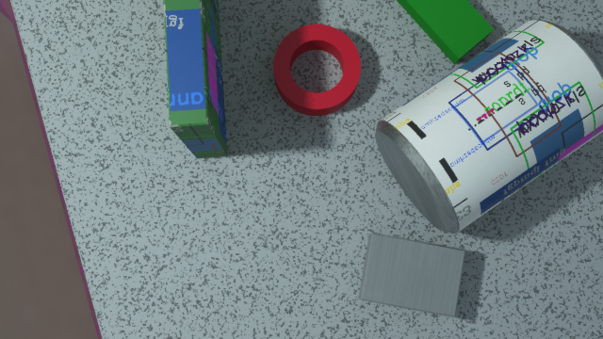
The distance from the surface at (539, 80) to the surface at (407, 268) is 12 centimetres.
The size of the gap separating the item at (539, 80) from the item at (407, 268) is 1 centimetre.
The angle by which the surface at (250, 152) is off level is 0 degrees.
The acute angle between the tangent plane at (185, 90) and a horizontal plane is 0 degrees.
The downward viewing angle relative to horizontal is 82 degrees.
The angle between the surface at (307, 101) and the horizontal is 1 degree.
